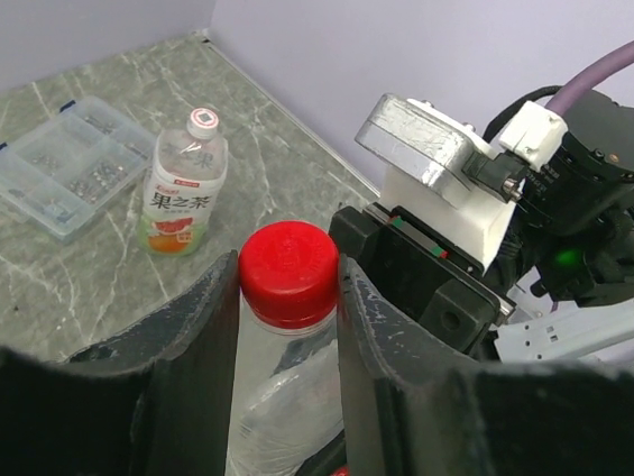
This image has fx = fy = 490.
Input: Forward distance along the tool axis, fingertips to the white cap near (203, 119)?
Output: Approx. 308 millimetres.
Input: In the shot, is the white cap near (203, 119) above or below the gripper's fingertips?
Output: The white cap near (203, 119) appears above the gripper's fingertips in the shot.
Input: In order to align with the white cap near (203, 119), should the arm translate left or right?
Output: From what I can see, left.
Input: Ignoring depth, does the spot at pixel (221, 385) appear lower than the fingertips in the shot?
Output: Yes.
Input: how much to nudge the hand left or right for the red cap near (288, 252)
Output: 1 millimetre to the left, approximately.
